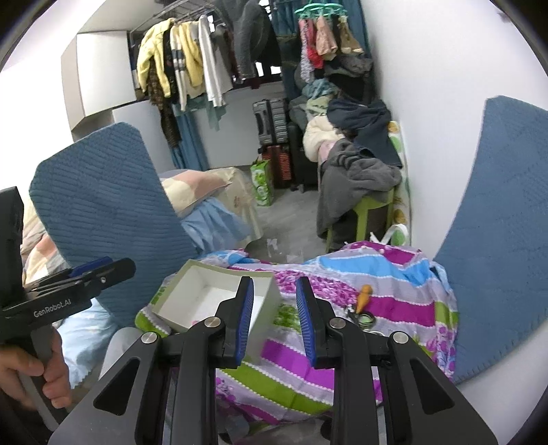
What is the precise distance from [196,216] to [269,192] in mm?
1075

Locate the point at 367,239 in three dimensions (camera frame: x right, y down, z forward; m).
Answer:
(0.439, 0.049, 0.899)

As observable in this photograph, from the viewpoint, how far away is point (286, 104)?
1562 millimetres

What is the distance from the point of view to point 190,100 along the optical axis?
164.8 cm

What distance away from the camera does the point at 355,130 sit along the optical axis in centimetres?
103.2

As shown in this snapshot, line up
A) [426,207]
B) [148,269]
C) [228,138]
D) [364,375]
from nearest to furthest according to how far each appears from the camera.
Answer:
[364,375], [148,269], [426,207], [228,138]

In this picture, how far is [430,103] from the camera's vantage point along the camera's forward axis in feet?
1.58

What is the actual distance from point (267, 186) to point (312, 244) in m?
0.65

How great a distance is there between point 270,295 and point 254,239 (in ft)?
2.63

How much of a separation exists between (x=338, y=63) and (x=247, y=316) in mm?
1621

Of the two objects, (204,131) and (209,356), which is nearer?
(209,356)

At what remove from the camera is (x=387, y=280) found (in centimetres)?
47.1

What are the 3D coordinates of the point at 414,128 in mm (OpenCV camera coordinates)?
(625, -436, 689)

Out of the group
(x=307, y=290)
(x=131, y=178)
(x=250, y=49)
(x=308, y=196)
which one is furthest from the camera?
(x=308, y=196)

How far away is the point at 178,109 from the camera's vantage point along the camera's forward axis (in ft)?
5.58

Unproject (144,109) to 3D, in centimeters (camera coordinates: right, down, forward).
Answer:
(-153.9, -142.8, 188.7)

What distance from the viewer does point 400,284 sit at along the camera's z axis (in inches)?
17.89

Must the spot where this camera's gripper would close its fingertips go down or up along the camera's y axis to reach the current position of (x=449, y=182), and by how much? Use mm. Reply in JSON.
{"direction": "up", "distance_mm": 173}

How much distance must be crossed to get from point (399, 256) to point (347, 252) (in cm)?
15.9

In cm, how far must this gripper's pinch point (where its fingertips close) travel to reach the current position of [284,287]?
41.1

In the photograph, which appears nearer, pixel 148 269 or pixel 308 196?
pixel 148 269

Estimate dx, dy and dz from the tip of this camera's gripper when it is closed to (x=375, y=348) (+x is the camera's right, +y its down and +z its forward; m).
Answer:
(0.039, 0.010, -0.065)

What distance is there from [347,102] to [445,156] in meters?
0.77

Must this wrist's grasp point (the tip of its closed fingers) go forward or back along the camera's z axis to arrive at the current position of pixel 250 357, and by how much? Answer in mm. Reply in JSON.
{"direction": "forward", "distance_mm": 216}

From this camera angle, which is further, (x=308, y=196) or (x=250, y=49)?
(x=308, y=196)

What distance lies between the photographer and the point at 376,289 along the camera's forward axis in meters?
0.47

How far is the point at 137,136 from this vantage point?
0.44 meters
